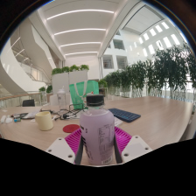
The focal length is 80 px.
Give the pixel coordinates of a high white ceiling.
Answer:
(83,31)

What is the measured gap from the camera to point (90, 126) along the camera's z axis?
0.315 feet

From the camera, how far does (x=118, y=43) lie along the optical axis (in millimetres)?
5486

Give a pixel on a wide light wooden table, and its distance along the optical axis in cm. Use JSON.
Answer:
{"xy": [162, 114], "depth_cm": 36.3}

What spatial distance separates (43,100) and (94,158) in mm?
3966

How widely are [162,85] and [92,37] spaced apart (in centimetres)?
554.2

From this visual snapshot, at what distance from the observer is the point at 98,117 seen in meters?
0.10

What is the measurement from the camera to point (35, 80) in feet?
12.66

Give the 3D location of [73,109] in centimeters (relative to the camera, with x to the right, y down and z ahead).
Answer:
(-26.2, 11.8, 75.5)

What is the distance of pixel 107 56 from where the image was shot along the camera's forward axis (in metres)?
6.55

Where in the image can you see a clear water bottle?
[96,128]

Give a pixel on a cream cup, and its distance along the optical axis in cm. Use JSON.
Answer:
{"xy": [45, 121], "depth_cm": 29.5}

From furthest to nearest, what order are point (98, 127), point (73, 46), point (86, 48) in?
1. point (86, 48)
2. point (73, 46)
3. point (98, 127)

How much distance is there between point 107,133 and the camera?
0.10 m

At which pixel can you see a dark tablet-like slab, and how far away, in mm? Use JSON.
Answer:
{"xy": [123, 115], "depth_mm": 452}

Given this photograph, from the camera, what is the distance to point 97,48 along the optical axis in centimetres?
616.9

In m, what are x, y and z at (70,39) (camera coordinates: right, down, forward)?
(-2.201, -4.534, 4.377)

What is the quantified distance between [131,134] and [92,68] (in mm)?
7665

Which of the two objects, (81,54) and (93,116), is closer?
(93,116)

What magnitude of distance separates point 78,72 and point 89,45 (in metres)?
4.41

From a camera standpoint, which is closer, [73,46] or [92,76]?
[73,46]

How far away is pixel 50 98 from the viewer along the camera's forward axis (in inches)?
41.73
